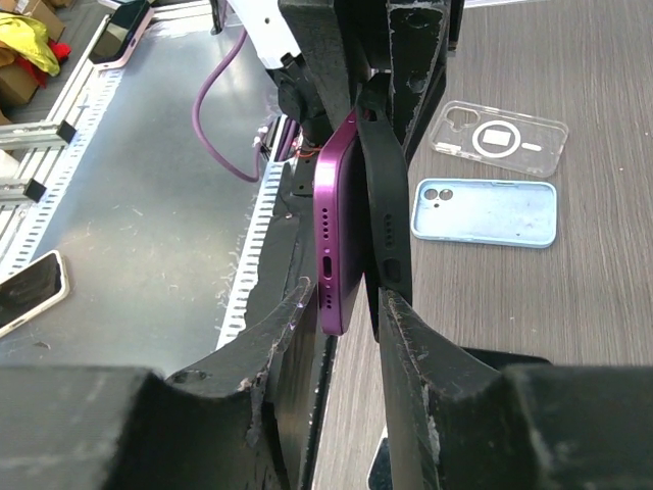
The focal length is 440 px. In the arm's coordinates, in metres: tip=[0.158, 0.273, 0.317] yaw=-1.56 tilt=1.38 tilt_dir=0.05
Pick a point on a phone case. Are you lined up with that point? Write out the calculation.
Phone case: pixel (384, 218)
Going straight down, the gripper lands at: (346, 296)
Offset right in the image ~ 0.016 m
Offset up in the image ~ 0.018 m
Image right, in the arm's axes = (cos(yaw), sin(yaw)) = (cos(-1.56), sin(-1.56)) = (0.011, -1.000)
Image up, in the arm's axes = (-sin(yaw), cos(yaw)) = (1.000, 0.011)
Move = offset right * image right + offset up * image up = 0.016 * (0.011, -1.000) + 0.018 * (1.000, 0.011) = (0.018, -0.016) m
Goal = tip + move = (0.158, 0.273) + (0.018, -0.016) = (0.176, 0.257) m
Length of the move = sqrt(0.018**2 + (-0.016)**2) = 0.024 m
Lined up (within 0.02 m)? 0.024 >= 0.02, so no
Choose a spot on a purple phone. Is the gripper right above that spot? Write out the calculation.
Purple phone: pixel (337, 204)
Going straight down, the gripper lands at: (346, 296)
Offset right in the image ~ 0.004 m
Offset up in the image ~ 0.018 m
Image right, in the arm's axes = (cos(yaw), sin(yaw)) = (cos(-1.56), sin(-1.56)) = (0.011, -1.000)
Image up, in the arm's axes = (-sin(yaw), cos(yaw)) = (1.000, 0.011)
Move = offset right * image right + offset up * image up = 0.004 * (0.011, -1.000) + 0.018 * (1.000, 0.011) = (0.018, -0.004) m
Goal = tip + move = (0.158, 0.273) + (0.018, -0.004) = (0.176, 0.269) m
Length of the move = sqrt(0.018**2 + (-0.004)**2) = 0.018 m
Lined up (within 0.02 m)? 0.018 < 0.02, so yes
